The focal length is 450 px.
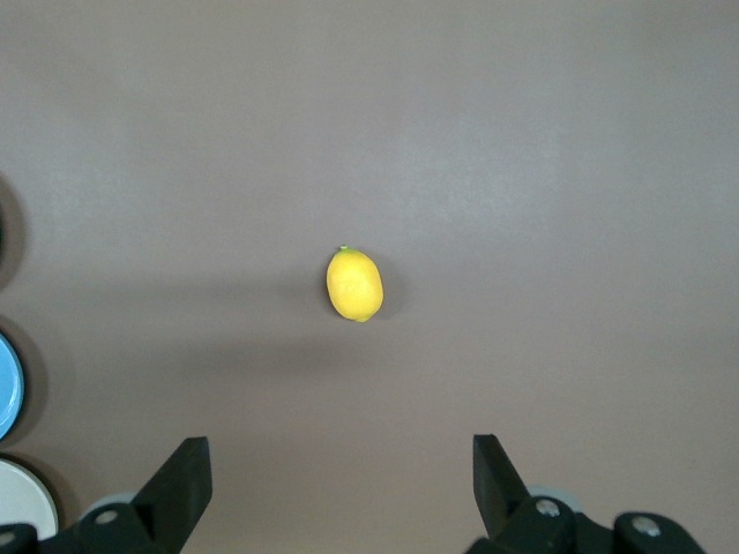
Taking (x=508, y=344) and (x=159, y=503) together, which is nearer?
(x=159, y=503)

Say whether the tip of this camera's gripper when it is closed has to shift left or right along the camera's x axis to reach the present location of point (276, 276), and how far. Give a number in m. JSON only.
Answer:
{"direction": "left", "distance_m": 0.111}

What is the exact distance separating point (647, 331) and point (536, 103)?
32.1cm

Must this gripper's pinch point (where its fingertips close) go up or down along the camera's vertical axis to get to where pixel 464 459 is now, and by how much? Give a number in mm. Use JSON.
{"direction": "down", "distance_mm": 180}

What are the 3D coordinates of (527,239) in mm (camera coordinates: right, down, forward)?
(193, -49, 557)

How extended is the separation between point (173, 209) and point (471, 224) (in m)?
0.374

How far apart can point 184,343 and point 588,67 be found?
610 mm

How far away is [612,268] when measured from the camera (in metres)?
0.559

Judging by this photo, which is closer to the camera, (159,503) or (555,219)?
(159,503)

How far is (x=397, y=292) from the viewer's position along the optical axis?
568mm

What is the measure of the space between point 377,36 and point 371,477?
56.0cm

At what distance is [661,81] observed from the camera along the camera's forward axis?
0.534 metres

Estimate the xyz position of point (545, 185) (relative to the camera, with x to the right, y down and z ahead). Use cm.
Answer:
(21.3, -11.6, 54.9)

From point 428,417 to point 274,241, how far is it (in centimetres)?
30.3

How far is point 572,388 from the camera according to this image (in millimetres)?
577

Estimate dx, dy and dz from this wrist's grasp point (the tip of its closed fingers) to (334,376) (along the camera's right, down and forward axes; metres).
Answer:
(-0.039, 0.068, 0.418)

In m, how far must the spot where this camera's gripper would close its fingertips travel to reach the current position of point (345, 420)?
0.443

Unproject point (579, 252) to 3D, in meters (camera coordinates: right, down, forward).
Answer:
(0.259, -0.033, 0.557)

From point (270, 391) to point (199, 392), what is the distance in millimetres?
95

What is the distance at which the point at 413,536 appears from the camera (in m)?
0.601

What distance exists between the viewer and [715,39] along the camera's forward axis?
0.527m

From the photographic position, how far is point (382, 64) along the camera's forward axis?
0.536 metres

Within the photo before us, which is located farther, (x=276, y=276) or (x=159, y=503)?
(x=276, y=276)

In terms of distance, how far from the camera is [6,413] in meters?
0.585

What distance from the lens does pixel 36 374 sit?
23.11 inches
